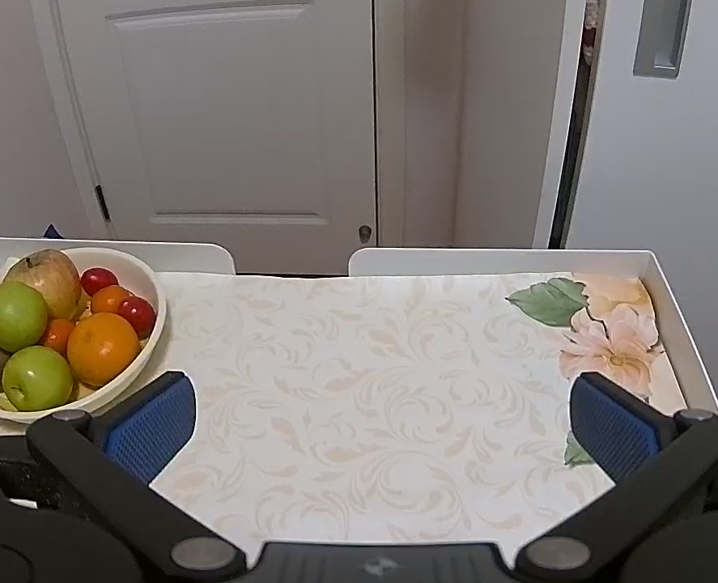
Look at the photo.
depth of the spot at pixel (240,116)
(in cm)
136.8 cm
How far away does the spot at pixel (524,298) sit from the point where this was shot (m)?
0.507 m
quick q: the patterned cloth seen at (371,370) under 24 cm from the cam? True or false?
false
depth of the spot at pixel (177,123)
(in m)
1.389 m
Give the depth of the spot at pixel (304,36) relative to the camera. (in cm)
122.3 cm
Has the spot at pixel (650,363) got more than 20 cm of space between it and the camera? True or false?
true
